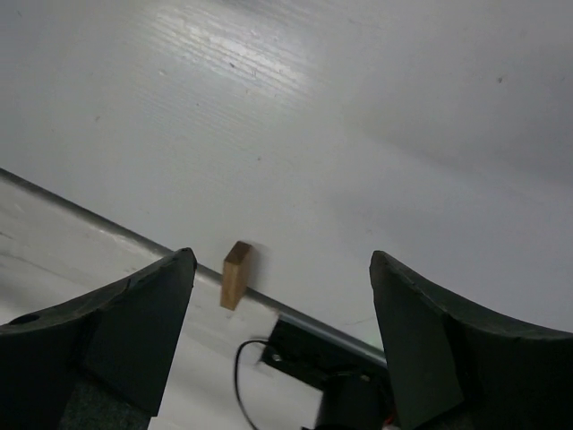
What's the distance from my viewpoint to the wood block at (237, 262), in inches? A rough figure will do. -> About 12 inches.
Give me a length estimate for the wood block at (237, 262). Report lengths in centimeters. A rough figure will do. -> Maybe 6 centimeters.
